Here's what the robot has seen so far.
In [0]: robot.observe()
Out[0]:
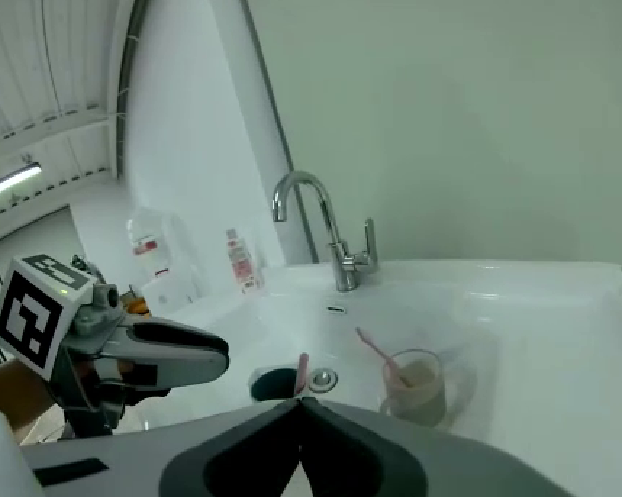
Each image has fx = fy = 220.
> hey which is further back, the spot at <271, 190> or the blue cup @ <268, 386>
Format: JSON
{"answer": "spot at <271, 190>"}
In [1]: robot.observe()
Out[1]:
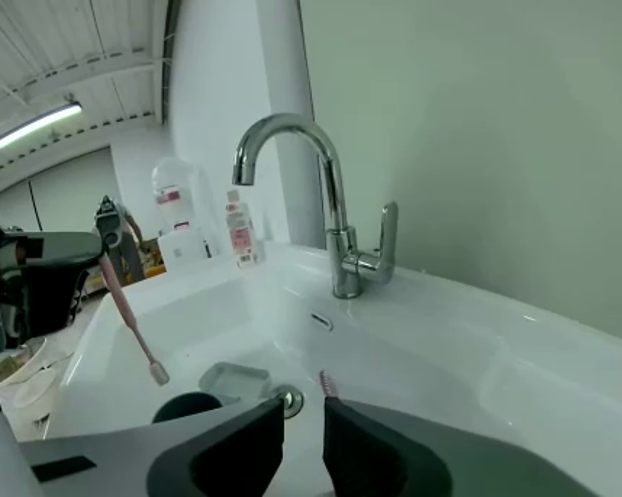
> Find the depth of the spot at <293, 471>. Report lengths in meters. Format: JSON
{"answer_m": 0.186}
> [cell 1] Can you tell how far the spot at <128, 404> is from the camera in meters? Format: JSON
{"answer_m": 0.223}
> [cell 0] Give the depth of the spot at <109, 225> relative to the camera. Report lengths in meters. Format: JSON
{"answer_m": 2.932}
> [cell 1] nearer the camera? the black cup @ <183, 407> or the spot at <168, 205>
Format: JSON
{"answer": "black cup @ <183, 407>"}
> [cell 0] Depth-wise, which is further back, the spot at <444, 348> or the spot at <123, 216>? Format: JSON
{"answer": "spot at <123, 216>"}
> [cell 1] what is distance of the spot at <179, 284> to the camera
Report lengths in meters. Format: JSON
{"answer_m": 0.518}
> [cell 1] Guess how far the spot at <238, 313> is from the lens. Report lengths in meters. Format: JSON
{"answer_m": 0.510}
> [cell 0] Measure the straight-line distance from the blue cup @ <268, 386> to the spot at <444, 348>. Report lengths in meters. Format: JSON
{"answer_m": 0.277}
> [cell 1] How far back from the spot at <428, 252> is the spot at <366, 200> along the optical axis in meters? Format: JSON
{"answer_m": 0.104}
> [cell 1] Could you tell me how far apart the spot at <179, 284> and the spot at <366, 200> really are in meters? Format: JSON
{"answer_m": 0.513}
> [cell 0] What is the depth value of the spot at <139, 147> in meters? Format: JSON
{"answer_m": 1.554}
